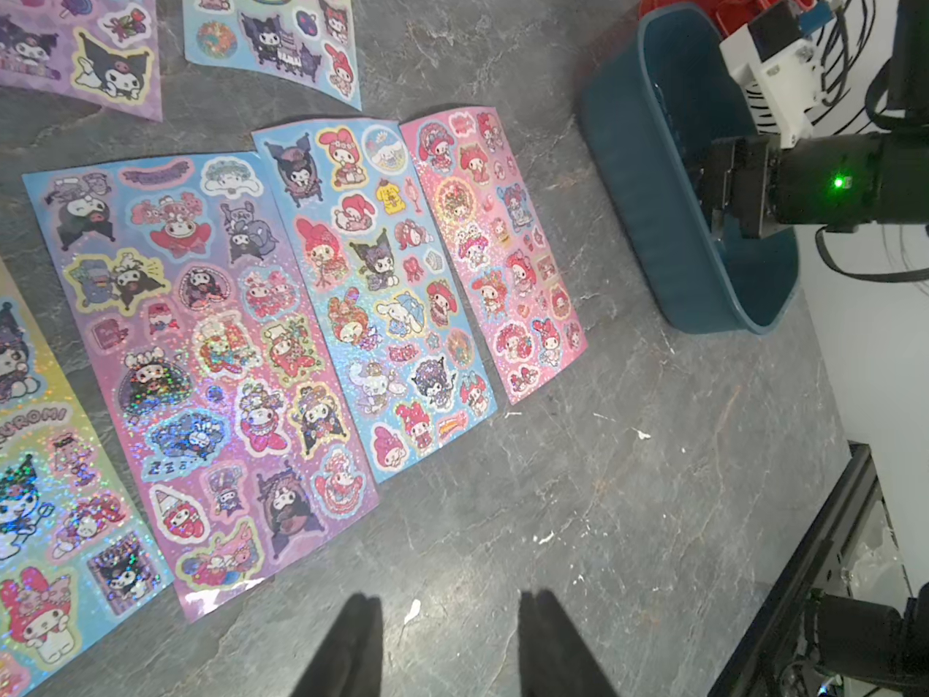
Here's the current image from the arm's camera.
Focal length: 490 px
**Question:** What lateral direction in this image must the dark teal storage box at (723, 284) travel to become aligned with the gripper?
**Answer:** left

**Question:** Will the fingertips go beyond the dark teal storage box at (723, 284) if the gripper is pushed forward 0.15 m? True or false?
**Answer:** false

